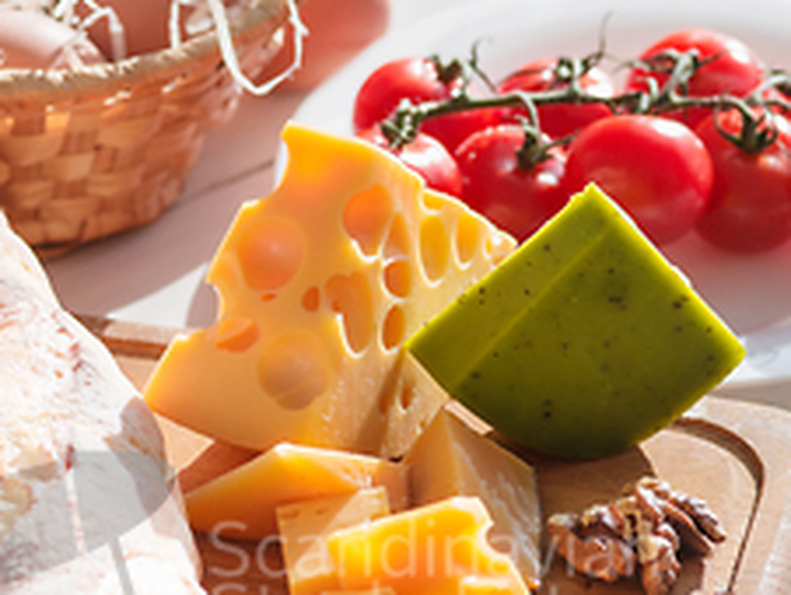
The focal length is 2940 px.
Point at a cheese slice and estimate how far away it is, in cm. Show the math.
Location: (327, 306)
Endpoints: (225, 439), (421, 180)
Size in the image = √((421 - 225)² + (439 - 180)²) = 325 px
Physical size ≈ 8.3 cm
Depth = focal length · physical size / size in the image = 2940 · 8.3 / 325 = 75.1 cm
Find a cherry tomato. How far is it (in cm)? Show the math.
Location: (645, 173)
Endpoints: (579, 138), (708, 201)
Size in the image = √((708 - 579)² + (201 - 138)²) = 144 px
Physical size ≈ 4.0 cm
Depth = focal length · physical size / size in the image = 2940 · 4.0 / 144 = 81.7 cm
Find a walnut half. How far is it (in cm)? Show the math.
Location: (635, 533)
Endpoints: (554, 544), (719, 526)
Size in the image = √((719 - 554)² + (544 - 526)²) = 166 px
Physical size ≈ 4.1 cm
Depth = focal length · physical size / size in the image = 2940 · 4.1 / 166 = 72.6 cm
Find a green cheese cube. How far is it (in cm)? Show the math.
Location: (579, 337)
Endpoints: (411, 351), (726, 327)
Size in the image = √((726 - 411)² + (351 - 327)²) = 316 px
Physical size ≈ 8.0 cm
Depth = focal length · physical size / size in the image = 2940 · 8.0 / 316 = 74.4 cm
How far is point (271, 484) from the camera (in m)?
0.726
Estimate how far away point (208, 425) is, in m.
0.755
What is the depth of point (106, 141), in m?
0.810
